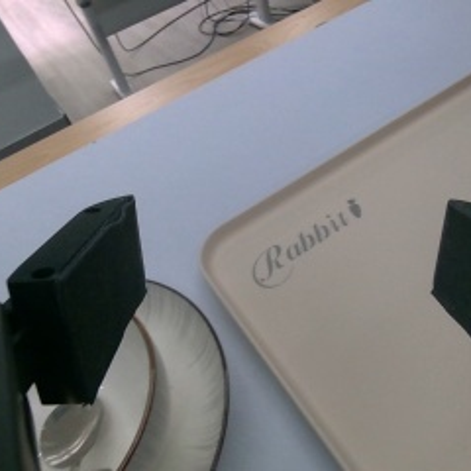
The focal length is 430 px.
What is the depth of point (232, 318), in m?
0.291
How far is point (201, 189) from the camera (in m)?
0.385
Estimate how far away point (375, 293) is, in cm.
28.0
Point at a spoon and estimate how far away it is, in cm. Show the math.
Position in the image: (71, 424)
Opposite edges: (46, 423), (94, 439)
Apparent size = √((94 − 46)² + (439 − 423)²) = 51 px
True size ≈ 2.6 cm
Depth = focal length × true size ÷ apparent size = 430 × 2.6 ÷ 51 = 21.9 cm
